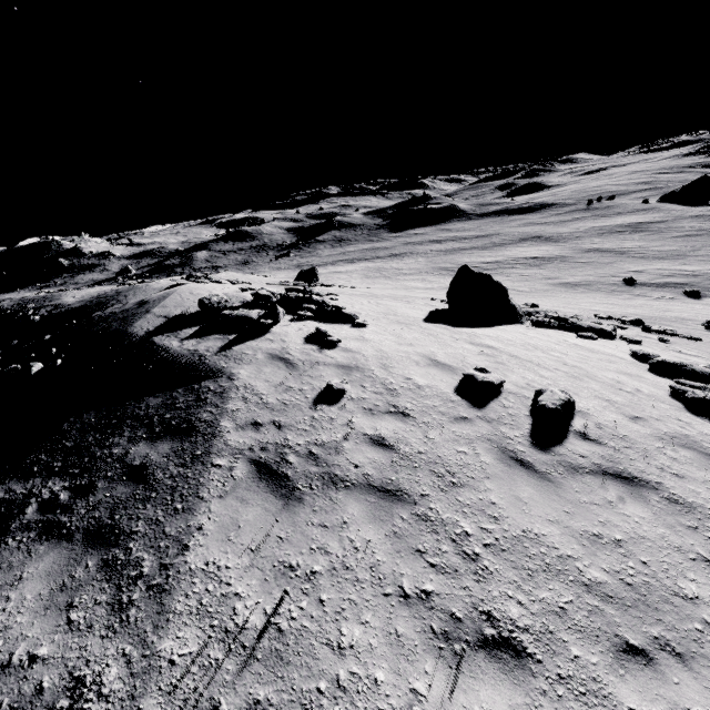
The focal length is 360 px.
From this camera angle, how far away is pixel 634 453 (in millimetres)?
6836

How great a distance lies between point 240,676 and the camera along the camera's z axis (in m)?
3.38

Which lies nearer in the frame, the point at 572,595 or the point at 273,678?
the point at 273,678

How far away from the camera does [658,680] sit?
351 cm

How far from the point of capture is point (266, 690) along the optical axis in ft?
10.8

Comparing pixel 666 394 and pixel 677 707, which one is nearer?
pixel 677 707

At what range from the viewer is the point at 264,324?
1155 centimetres

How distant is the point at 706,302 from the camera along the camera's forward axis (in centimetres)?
2797

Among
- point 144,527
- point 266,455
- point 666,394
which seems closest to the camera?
point 144,527

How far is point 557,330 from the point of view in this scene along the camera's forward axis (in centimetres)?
1625

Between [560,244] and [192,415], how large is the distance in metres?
71.8

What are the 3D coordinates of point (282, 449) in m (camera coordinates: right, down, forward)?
(-1.26, 1.64, 6.14)

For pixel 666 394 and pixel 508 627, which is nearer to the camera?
pixel 508 627

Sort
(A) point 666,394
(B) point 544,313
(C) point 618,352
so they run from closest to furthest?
(A) point 666,394, (C) point 618,352, (B) point 544,313

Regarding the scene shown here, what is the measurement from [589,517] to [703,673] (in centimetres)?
186

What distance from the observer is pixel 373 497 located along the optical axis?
5332 millimetres

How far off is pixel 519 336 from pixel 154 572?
12907 millimetres

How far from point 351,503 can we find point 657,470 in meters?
5.65

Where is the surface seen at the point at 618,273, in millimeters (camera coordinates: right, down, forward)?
(30198, -9345, 40688)

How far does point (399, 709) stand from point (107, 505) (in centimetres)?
486

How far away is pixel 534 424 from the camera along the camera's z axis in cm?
739

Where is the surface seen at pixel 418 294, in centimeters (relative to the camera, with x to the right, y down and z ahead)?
(543, -514, 3020)

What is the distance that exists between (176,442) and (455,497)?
4939 millimetres
